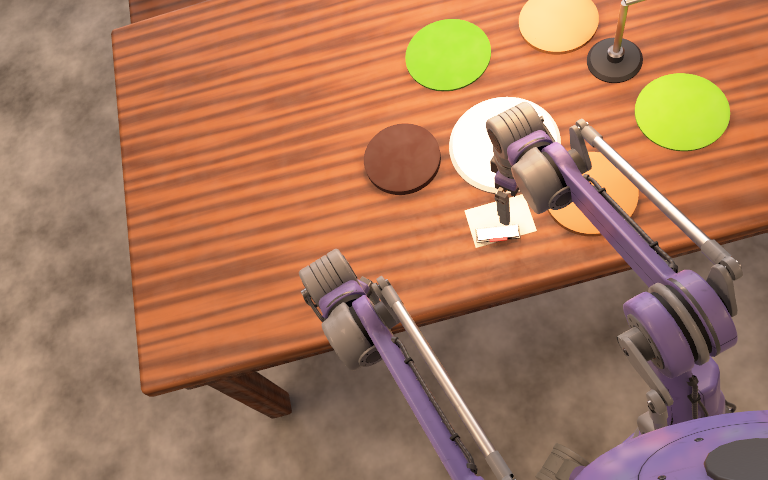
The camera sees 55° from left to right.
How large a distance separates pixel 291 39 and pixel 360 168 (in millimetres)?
419

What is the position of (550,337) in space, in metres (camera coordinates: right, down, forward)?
(0.491, 0.287, 2.165)

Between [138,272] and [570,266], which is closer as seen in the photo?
[570,266]

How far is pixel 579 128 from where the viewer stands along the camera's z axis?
1.009m

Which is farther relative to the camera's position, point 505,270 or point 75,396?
point 75,396

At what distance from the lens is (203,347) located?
1542mm

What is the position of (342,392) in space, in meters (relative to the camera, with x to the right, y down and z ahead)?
(-0.125, 0.459, 2.211)

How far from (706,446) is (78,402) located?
2249mm

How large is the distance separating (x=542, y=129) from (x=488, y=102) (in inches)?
22.21

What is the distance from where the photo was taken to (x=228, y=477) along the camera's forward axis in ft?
7.126

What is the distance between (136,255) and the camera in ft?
5.437

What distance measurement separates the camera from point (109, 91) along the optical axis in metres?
2.825

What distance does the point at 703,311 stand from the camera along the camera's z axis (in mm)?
775

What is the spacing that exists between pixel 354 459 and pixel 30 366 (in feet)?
3.756

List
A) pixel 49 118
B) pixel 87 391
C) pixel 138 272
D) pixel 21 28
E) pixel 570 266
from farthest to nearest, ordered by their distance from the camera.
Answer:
pixel 21 28
pixel 49 118
pixel 87 391
pixel 138 272
pixel 570 266

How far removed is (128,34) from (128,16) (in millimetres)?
1158

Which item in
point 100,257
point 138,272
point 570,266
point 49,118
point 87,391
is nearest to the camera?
point 570,266

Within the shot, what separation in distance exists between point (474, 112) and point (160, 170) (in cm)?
74.6

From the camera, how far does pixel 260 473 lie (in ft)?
7.087

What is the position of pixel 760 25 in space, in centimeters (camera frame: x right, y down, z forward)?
(82.3, -46.9, 160.6)

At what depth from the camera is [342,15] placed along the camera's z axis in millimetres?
1820

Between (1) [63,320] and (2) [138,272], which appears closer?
(2) [138,272]

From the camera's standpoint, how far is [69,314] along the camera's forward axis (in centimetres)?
247.8
